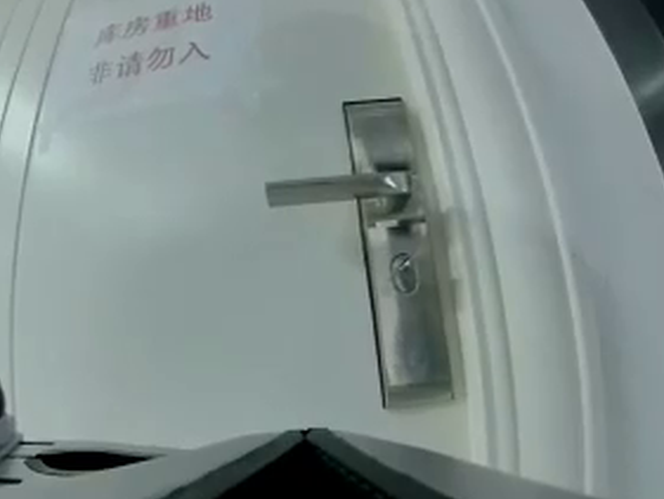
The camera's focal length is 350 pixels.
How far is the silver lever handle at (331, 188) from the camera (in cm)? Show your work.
Real span ≈ 12.2 cm
Edges: (265, 191), (405, 186)
Span in pixels = √((405 − 265)² + (191 − 186)²) = 140 px
Distance = focal length × real span ÷ span in pixels = 350 × 12.2 ÷ 140 = 30.5 cm
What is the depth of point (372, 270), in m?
0.35
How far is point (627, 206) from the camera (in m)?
0.30
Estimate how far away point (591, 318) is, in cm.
27.4
